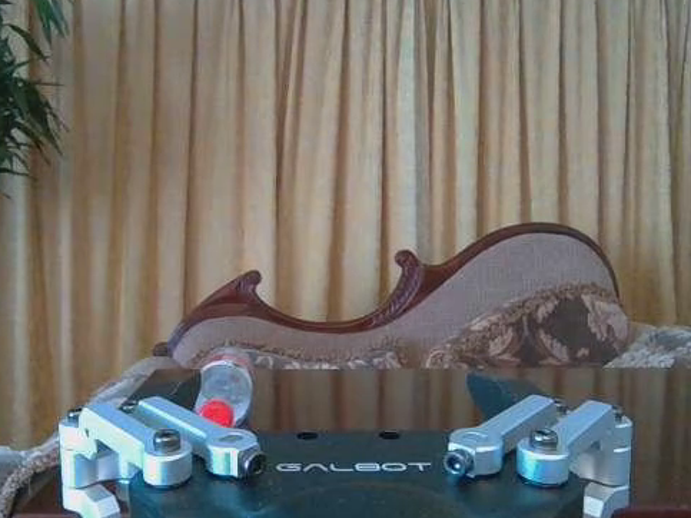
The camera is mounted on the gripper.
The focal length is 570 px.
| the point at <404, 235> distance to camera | 257 centimetres |
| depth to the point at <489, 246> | 213 centimetres |
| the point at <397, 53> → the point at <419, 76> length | 15 centimetres |
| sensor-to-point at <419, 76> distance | 260 centimetres |
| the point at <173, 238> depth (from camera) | 247 centimetres |
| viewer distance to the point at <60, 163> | 239 centimetres |
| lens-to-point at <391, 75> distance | 259 centimetres |
